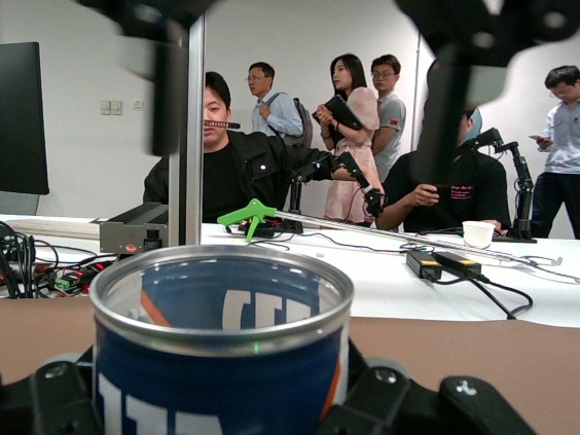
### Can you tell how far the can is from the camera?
0.08 meters

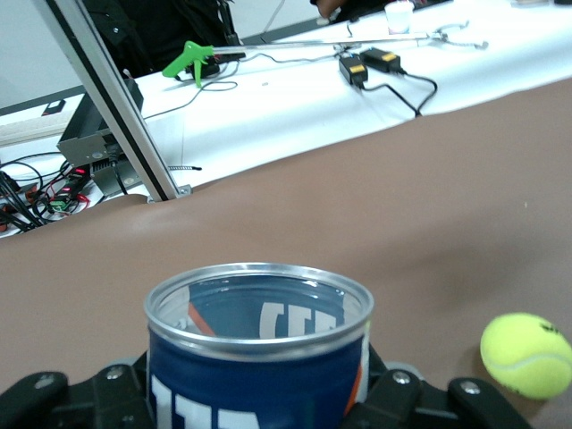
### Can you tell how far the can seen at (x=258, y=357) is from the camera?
0.08 meters

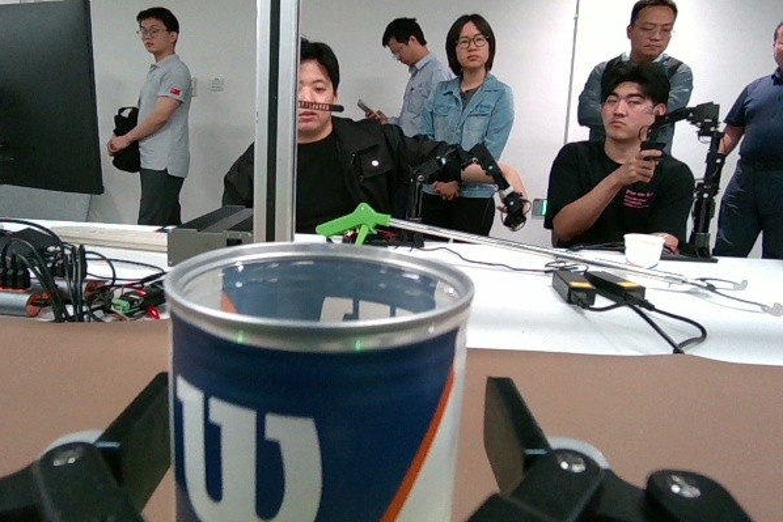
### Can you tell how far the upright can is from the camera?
0.09 meters

